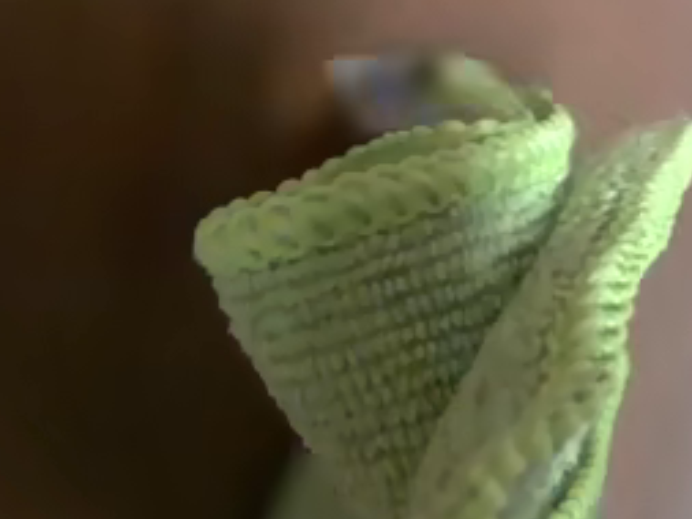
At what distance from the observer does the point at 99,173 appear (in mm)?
141

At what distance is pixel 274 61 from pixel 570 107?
98mm

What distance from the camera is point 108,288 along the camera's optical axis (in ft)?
0.487

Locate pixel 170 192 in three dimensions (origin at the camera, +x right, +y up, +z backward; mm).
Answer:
(-28, 11, -150)

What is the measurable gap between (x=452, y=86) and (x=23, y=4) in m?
0.091

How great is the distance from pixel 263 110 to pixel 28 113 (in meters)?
0.041

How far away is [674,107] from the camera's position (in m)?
0.266

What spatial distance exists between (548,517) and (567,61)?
0.535 feet

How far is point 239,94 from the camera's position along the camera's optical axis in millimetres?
154

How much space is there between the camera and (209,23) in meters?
0.146

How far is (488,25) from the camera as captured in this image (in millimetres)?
192

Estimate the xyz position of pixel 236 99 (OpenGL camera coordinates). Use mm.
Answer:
(-18, 27, -154)

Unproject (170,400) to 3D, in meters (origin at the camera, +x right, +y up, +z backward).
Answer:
(-0.030, -0.025, -0.164)

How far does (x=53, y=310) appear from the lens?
0.143 meters

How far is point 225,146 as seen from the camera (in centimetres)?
15.5

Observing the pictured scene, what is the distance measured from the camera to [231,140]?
6.11 inches
